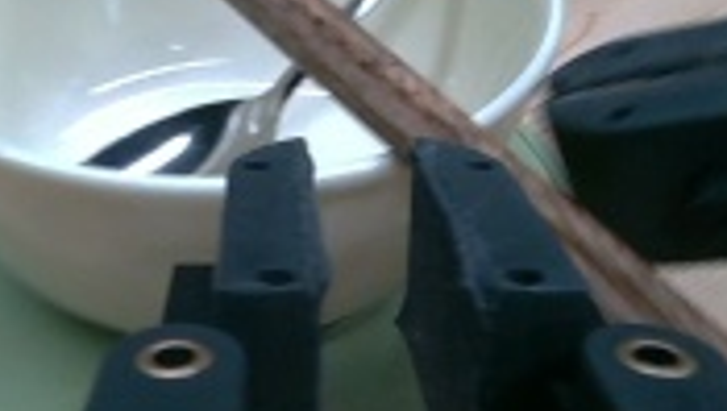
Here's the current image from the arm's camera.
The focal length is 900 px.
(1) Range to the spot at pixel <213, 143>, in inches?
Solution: around 7.0 inches
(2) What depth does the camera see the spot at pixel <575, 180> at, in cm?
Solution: around 11.5 centimetres
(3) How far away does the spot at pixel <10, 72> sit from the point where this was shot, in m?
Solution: around 0.185 metres
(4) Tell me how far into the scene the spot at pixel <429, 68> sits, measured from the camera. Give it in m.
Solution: around 0.196 metres
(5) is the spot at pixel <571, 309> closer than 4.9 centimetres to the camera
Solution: no
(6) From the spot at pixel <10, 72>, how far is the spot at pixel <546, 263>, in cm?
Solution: around 14.6 centimetres
